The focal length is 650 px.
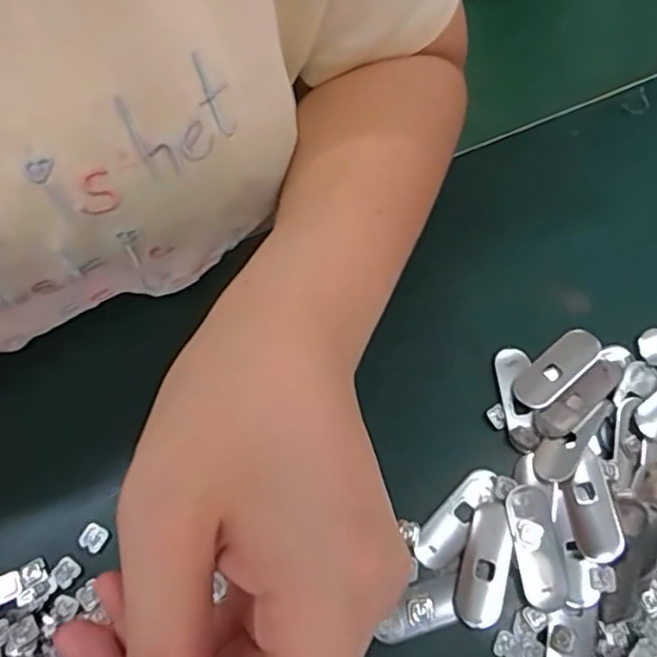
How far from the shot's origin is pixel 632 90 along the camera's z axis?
36.7cm

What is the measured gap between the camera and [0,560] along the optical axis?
284 mm

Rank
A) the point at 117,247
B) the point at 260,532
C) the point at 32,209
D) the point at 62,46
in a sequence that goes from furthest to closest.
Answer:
the point at 117,247 → the point at 32,209 → the point at 62,46 → the point at 260,532

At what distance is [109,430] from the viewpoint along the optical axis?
11.95 inches

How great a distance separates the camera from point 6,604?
0.27m

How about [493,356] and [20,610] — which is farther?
[493,356]

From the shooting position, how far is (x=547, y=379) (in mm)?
305

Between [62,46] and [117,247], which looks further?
[117,247]

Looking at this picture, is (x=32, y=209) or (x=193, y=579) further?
(x=32, y=209)

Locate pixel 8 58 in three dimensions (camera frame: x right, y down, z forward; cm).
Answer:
(-8.9, -7.6, 18.6)

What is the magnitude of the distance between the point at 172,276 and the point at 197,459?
0.556 feet

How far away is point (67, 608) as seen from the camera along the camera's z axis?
0.27 meters

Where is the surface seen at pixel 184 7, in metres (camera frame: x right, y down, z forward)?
(-0.043, -0.096, 0.196)

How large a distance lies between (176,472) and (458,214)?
0.784 ft

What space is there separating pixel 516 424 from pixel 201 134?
187 millimetres

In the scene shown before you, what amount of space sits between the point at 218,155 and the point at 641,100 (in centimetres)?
26.9

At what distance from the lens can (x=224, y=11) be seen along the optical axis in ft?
0.67

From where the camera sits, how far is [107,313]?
319 mm

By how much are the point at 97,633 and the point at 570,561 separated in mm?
196

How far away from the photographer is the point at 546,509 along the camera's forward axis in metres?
0.28

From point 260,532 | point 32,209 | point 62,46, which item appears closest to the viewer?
point 260,532

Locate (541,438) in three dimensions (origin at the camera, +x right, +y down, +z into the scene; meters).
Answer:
(0.098, 0.050, 0.294)

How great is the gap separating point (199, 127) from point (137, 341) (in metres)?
0.13
